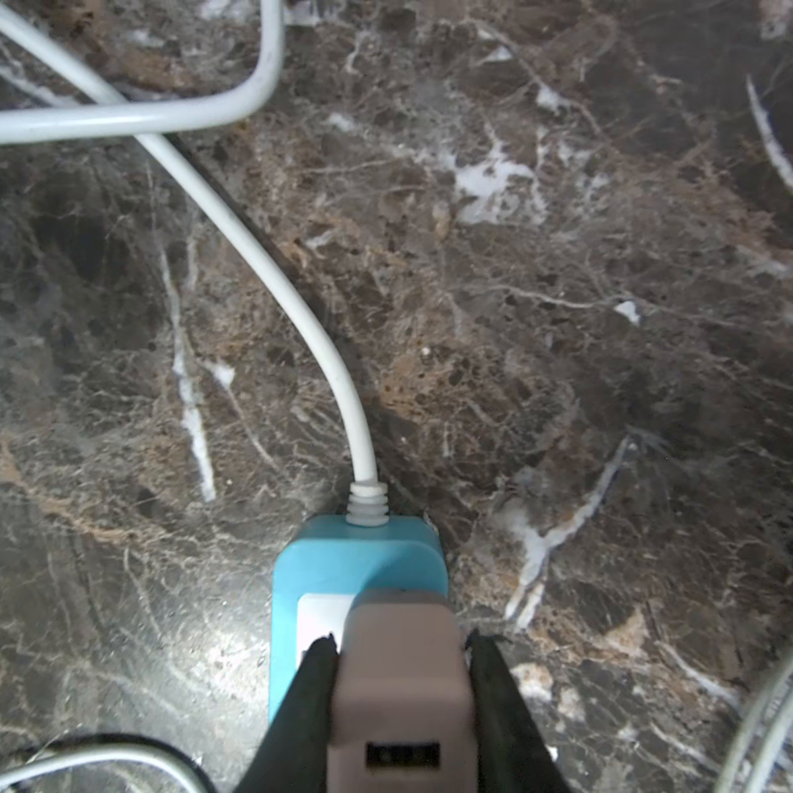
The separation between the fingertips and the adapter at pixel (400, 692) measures 20 millimetres.
